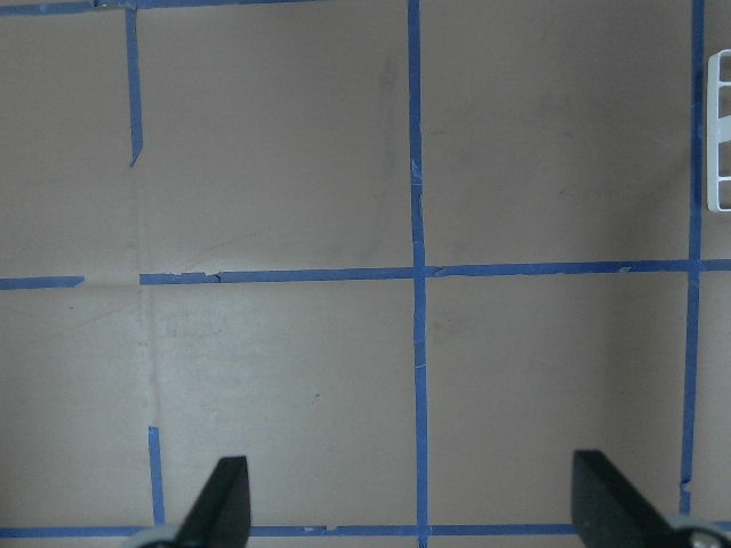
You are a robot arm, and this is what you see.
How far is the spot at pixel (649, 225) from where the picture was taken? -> Its depth is about 458 millimetres.
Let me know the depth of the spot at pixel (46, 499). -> I'd say 501 millimetres.
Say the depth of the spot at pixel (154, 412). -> Roughly 490 millimetres from the viewpoint.
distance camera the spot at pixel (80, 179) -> Approximately 471 millimetres.
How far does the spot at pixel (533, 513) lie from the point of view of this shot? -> The depth is 487 millimetres.
